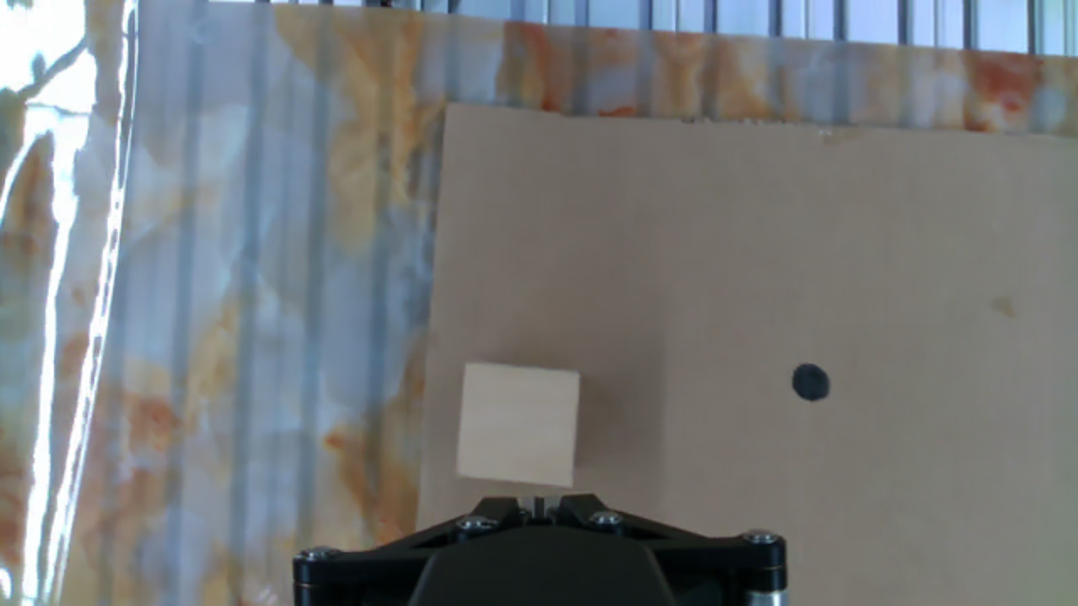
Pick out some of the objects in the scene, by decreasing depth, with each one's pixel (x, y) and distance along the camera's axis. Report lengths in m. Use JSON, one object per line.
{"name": "brown cardboard sheet", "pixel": [858, 347], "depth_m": 0.455}
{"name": "light wooden cube", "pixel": [517, 423], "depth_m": 0.396}

